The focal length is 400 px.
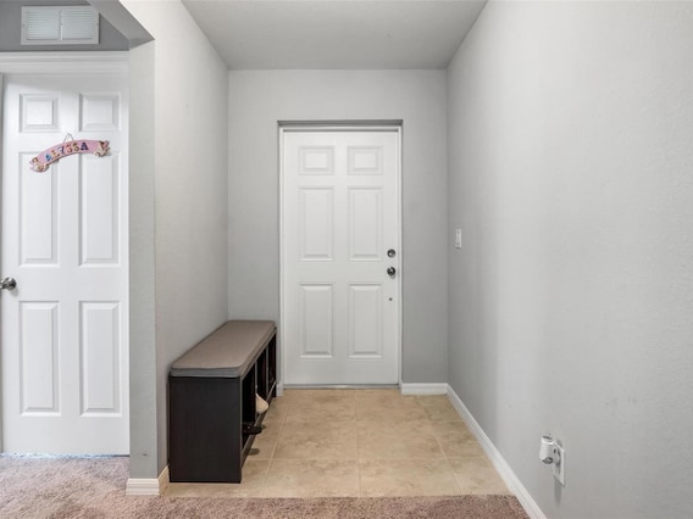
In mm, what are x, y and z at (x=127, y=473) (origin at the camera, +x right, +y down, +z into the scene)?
(-1109, 1085, 2034)

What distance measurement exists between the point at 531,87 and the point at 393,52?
1.43m

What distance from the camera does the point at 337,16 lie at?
2.35 m

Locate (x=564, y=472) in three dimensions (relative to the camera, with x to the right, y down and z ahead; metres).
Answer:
(0.77, 0.75, 1.42)

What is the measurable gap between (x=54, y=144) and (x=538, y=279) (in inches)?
98.7

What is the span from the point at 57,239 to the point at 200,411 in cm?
123

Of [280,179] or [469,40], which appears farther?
[280,179]

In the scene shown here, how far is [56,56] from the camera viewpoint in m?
2.14

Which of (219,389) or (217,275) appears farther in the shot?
(217,275)

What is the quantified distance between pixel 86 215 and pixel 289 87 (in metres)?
1.72

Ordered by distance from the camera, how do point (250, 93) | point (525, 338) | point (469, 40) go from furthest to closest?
1. point (250, 93)
2. point (469, 40)
3. point (525, 338)

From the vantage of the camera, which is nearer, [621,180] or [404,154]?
[621,180]

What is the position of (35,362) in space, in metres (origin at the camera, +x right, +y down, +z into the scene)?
(-1.69, 0.56, 2.18)

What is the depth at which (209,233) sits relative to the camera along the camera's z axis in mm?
2636

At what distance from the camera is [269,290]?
313 centimetres

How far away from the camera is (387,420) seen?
2.62 m

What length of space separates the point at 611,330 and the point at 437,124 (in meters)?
2.29

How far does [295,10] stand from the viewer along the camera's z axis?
2292mm

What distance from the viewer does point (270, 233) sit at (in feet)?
10.2

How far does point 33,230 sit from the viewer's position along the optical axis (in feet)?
7.10

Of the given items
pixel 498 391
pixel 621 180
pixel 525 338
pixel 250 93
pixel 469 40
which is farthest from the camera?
pixel 250 93

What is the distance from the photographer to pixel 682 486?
94 centimetres

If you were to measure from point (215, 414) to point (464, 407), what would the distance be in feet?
5.22
